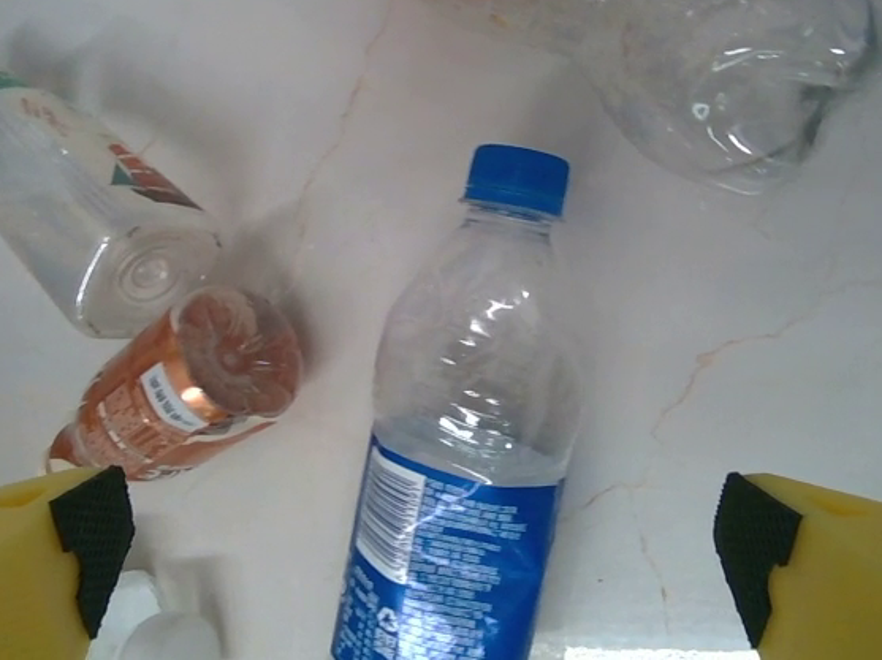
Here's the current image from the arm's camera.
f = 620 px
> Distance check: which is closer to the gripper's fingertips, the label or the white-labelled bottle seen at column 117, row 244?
the label
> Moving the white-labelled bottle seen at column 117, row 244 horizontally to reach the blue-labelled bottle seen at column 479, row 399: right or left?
right
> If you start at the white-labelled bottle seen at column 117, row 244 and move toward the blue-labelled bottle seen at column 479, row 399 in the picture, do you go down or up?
down
